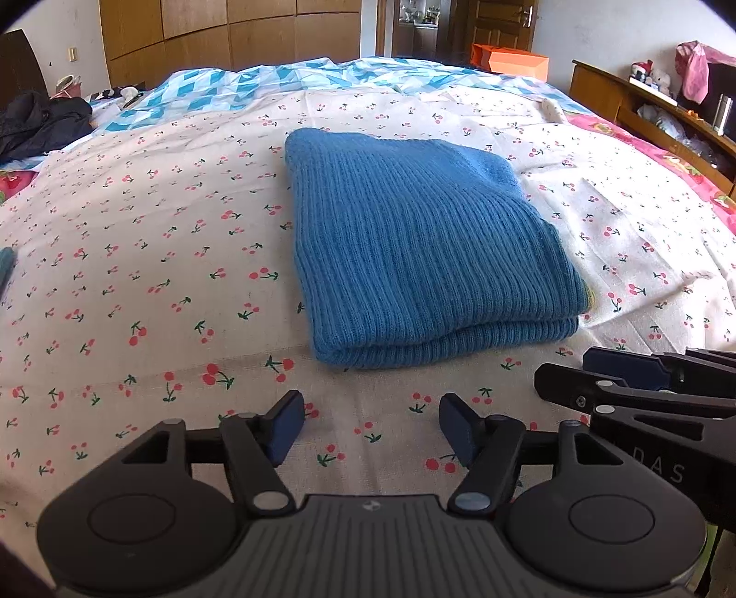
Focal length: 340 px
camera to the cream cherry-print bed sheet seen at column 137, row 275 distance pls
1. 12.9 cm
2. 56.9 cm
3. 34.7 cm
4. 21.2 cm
4

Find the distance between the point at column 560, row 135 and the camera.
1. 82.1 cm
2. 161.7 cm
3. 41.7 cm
3

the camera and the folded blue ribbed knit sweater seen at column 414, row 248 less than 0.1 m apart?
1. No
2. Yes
1

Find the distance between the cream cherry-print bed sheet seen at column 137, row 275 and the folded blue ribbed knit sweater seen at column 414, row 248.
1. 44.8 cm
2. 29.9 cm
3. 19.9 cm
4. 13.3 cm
3

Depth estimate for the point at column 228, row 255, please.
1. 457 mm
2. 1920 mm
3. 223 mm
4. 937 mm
3

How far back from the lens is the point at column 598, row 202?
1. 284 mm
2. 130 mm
1

